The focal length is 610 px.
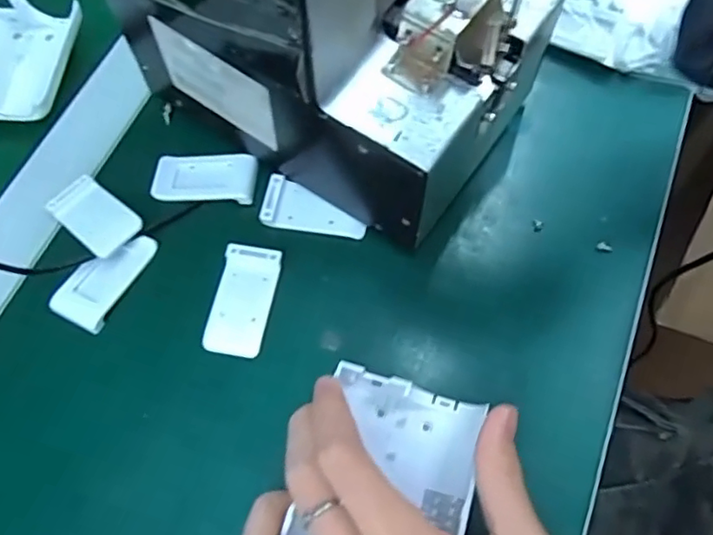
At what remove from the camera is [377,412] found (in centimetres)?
27.4

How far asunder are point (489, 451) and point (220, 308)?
0.472 ft

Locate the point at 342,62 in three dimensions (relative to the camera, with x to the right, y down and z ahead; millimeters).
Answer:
(-6, -86, 255)

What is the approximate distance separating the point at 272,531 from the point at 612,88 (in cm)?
30.2

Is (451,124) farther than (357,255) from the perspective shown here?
No

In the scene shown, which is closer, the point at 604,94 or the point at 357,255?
the point at 357,255

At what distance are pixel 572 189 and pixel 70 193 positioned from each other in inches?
10.73

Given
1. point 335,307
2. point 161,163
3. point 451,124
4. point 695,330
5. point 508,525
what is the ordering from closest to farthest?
point 508,525 < point 451,124 < point 335,307 < point 161,163 < point 695,330

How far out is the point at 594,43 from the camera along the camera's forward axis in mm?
354

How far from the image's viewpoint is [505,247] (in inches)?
12.59

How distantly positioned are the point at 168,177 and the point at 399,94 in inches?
5.78

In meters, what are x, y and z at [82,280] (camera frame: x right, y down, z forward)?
(-0.139, 0.007, 0.308)

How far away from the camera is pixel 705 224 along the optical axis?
0.392 metres

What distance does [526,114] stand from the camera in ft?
1.149

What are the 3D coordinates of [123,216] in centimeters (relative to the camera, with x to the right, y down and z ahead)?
(-12.0, -2.6, 31.4)

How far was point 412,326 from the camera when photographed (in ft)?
1.008

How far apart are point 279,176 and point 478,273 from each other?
0.388ft

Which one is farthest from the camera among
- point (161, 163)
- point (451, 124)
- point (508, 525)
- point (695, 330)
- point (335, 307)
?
point (695, 330)

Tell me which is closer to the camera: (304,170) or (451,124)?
(451,124)

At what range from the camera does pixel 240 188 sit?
0.327 metres

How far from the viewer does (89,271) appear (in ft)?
1.017

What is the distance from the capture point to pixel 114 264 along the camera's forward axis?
1.028 ft

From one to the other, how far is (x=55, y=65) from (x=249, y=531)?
0.300m
